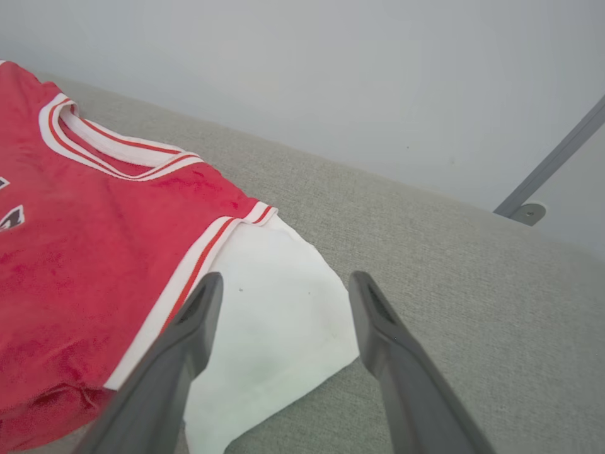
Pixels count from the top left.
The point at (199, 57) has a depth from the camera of 414 mm.
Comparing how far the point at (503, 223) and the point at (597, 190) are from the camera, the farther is the point at (597, 190).
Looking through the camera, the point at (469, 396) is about 198 mm away.
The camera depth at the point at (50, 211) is 166 mm.
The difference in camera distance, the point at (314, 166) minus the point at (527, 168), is -138 mm.
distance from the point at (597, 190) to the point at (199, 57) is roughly 618 mm
